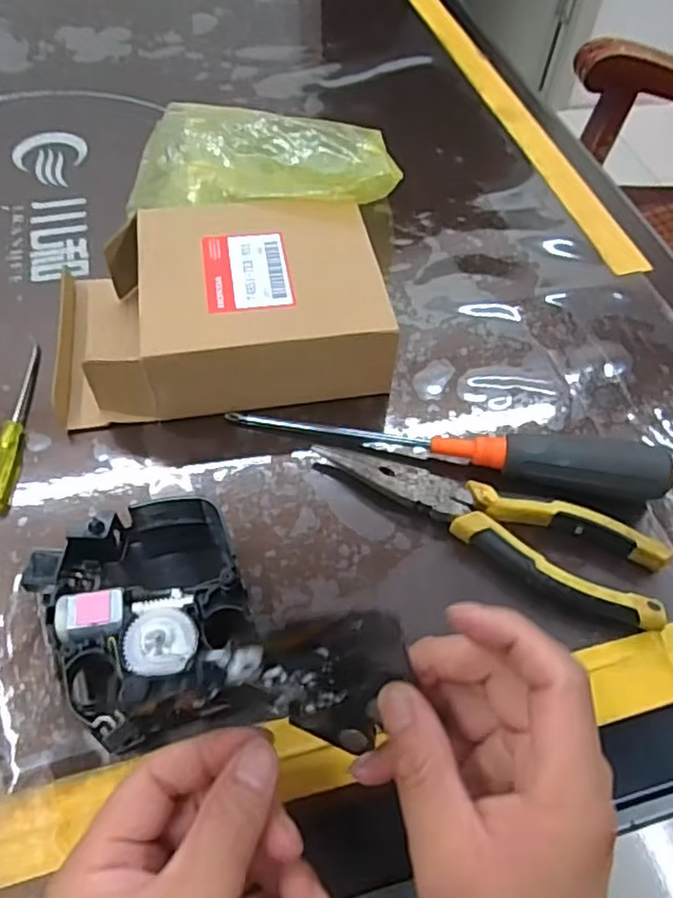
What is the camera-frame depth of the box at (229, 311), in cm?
40.9
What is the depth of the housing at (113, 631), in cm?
31.4
